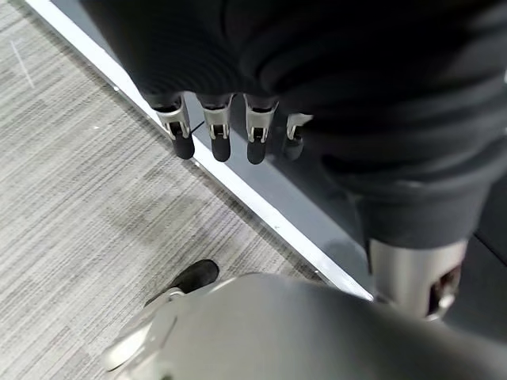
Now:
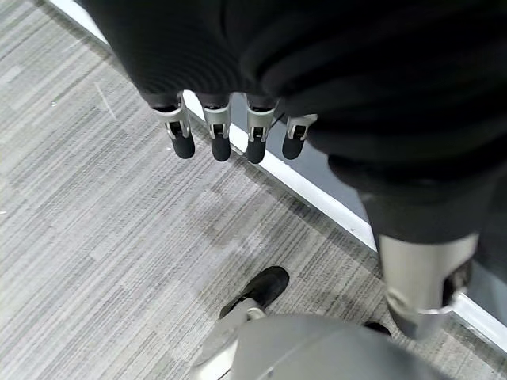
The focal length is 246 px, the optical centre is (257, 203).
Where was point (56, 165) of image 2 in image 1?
out of view
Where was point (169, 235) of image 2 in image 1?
[90, 223]
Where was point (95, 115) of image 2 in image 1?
[8, 80]
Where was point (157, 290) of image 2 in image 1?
[72, 283]
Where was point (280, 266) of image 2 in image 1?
[211, 259]
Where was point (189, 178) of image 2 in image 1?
[119, 163]
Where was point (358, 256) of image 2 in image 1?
[284, 252]
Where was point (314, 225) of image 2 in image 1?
[247, 220]
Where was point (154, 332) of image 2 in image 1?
[68, 327]
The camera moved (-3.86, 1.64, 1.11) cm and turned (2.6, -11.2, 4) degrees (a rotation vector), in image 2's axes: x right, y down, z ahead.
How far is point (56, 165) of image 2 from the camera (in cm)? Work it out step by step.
Same point in image 1: out of view, so can't triangulate
Depth ~ 68.4 cm
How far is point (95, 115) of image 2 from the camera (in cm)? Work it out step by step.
Same point in image 1: (8, 80)
Lens distortion: small
Corrected for the turn = (8, 80) rotated by (-2.6, 11.2, -4) degrees = (87, 124)
Parallax in y = 124 - 115 = 9 px, too small to triangulate
Depth ~ 72.5 cm
